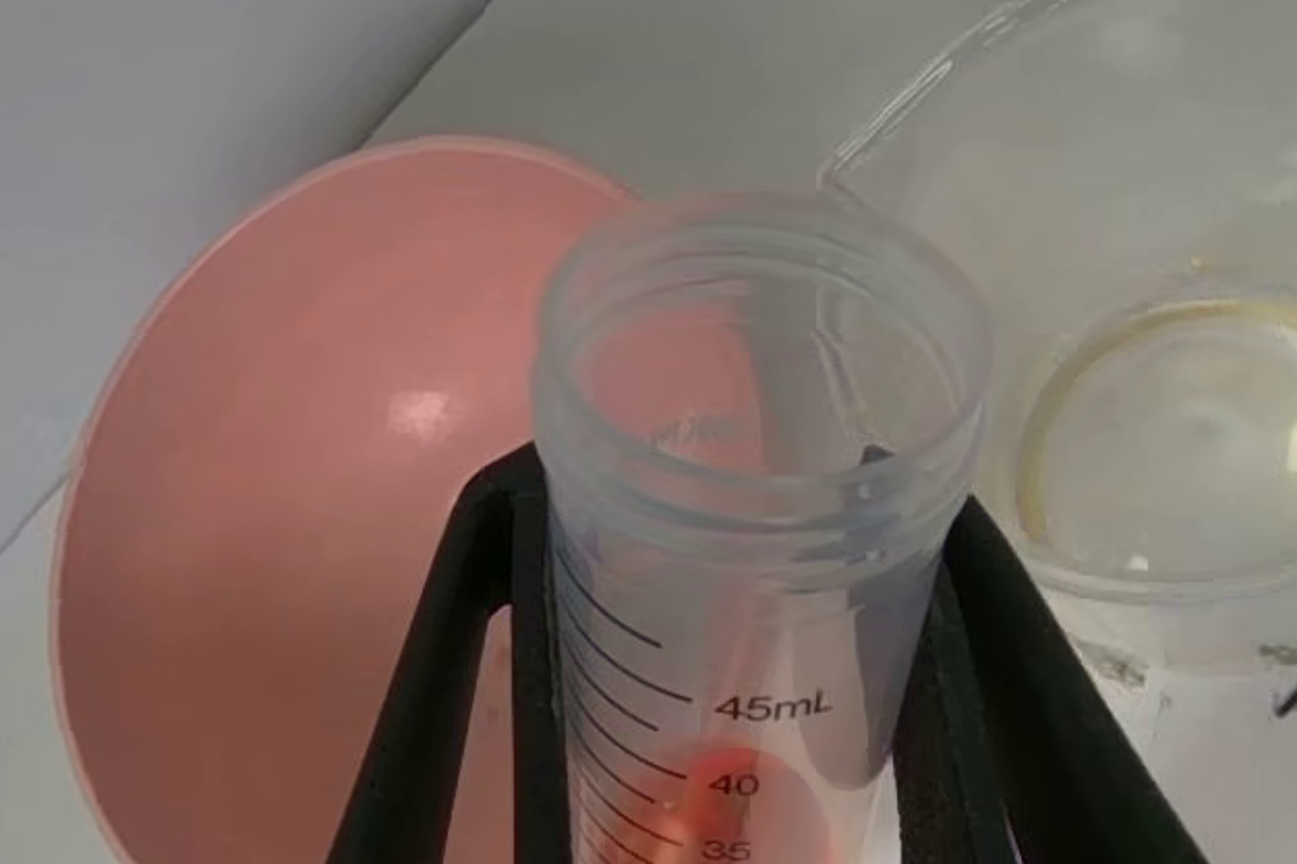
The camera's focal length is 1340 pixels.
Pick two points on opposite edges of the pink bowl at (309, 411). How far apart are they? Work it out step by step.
Real size ≈ 14.2 cm
Opposite edges: (114, 843), (447, 138)
Size in pixels = √((447 − 114)² + (843 − 138)²) = 780 px
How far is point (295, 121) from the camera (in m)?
0.336
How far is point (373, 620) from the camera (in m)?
0.301
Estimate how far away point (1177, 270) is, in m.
0.249
